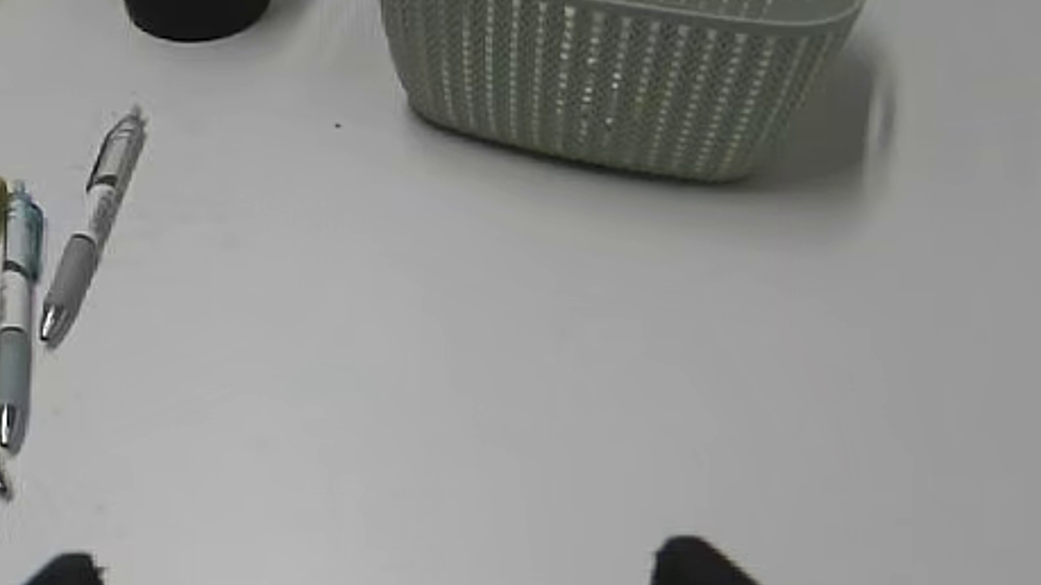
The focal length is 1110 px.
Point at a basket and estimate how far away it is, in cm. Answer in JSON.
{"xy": [652, 32], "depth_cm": 43.2}
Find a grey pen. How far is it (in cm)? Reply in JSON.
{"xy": [123, 146], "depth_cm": 51.6}
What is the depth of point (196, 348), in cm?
44.4
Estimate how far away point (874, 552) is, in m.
0.380
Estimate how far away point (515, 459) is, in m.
0.407
